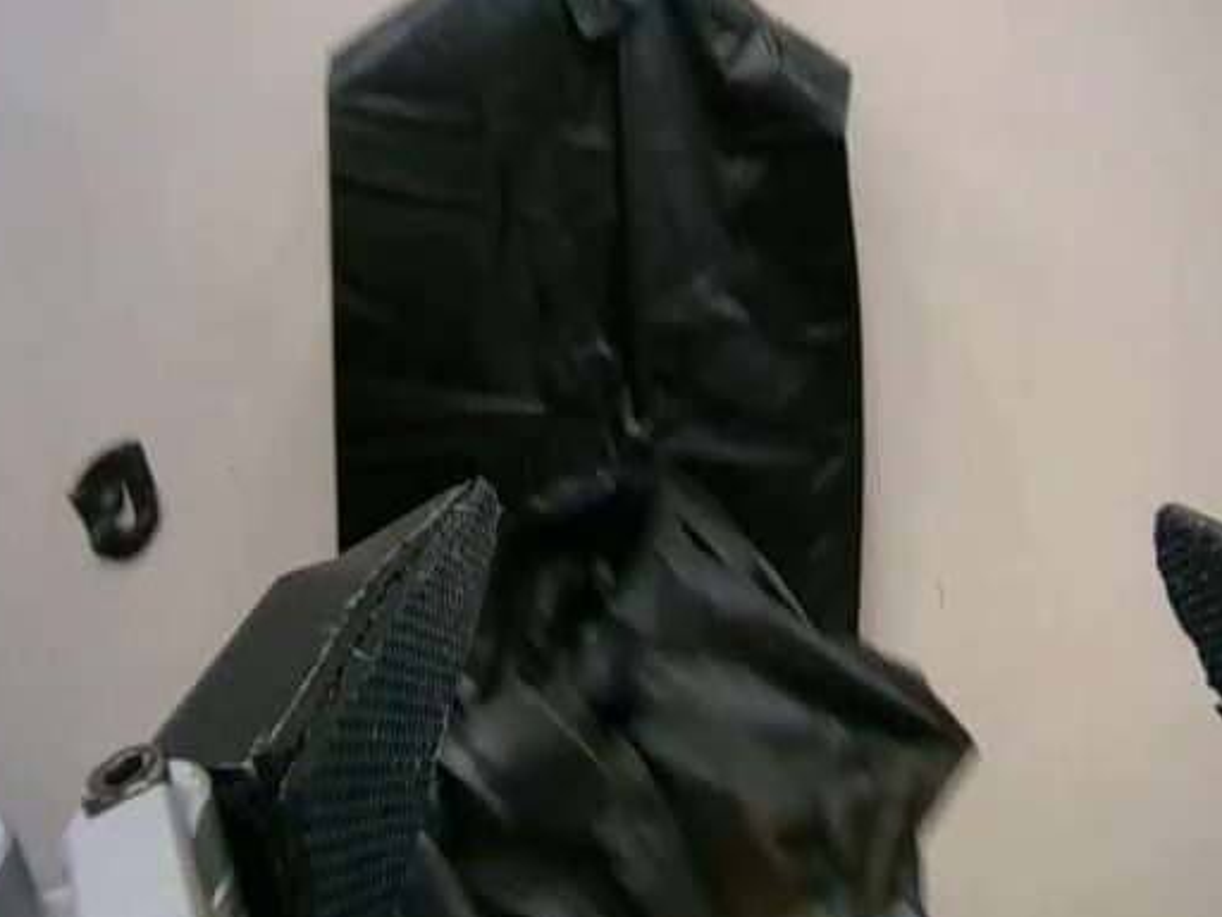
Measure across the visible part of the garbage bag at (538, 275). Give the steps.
True size ≈ 29.0 cm
Edge pixels: (335, 275), (855, 275)
Size in pixels = 855 - 335 = 520 px
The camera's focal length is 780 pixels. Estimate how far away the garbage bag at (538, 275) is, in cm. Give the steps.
Depth = focal length * true size / size in pixels = 780 * 29.0 / 520 = 43.5 cm
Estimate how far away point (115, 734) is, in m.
0.570
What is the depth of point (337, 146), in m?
0.416
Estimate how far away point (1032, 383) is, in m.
0.482
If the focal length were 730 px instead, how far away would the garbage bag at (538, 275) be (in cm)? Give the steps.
Depth = focal length * true size / size in pixels = 730 * 29.0 / 520 = 40.7 cm
